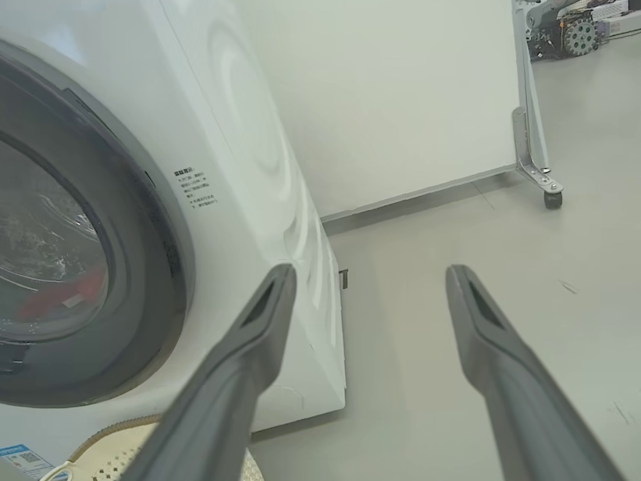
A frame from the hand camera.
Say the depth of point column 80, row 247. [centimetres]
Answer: 52.5
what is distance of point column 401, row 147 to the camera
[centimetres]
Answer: 102.1
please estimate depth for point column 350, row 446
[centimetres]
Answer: 58.0
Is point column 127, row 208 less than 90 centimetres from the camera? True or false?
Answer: True.
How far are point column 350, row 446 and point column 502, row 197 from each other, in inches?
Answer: 31.7
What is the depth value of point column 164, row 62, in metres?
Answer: 0.370
